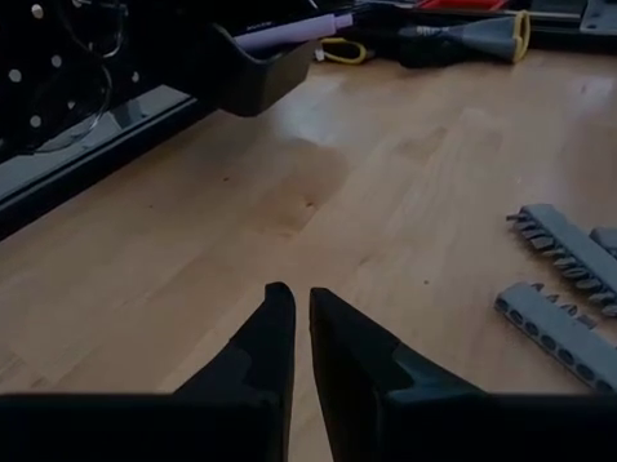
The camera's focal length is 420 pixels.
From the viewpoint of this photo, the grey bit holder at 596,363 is 0.172 m away.
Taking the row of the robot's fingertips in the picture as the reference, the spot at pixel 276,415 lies below it.
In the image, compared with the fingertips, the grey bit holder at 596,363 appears lower.
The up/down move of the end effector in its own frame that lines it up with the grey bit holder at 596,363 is 0.054 m down.
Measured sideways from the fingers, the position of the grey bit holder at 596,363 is 0.131 m right.
